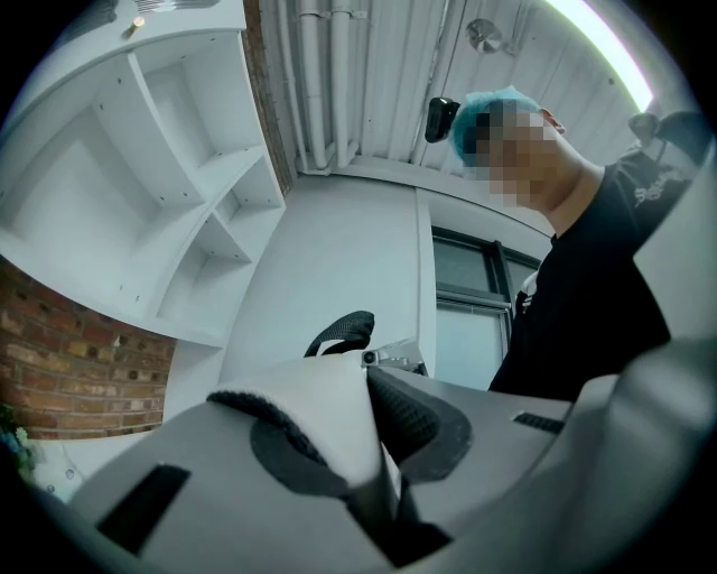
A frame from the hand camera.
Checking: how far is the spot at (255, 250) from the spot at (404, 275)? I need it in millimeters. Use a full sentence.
The distance from the spot at (255, 250) to the spot at (404, 275) is 764 millimeters.
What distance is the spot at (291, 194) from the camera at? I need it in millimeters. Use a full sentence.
In camera coordinates, the spot at (291, 194) has a depth of 1217 millimeters.
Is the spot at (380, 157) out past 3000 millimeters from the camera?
No.
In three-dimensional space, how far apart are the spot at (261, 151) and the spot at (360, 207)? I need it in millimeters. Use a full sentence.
The straight-line distance between the spot at (261, 151) and the spot at (360, 207) is 816 millimeters.
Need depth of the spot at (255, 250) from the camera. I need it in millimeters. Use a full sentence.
The photo places the spot at (255, 250) at a depth of 590 millimeters.
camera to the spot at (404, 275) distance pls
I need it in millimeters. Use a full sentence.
Looking through the camera, the spot at (404, 275) is about 962 millimeters away.
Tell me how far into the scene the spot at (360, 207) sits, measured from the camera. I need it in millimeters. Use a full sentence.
The camera sees the spot at (360, 207) at a depth of 1175 millimeters.
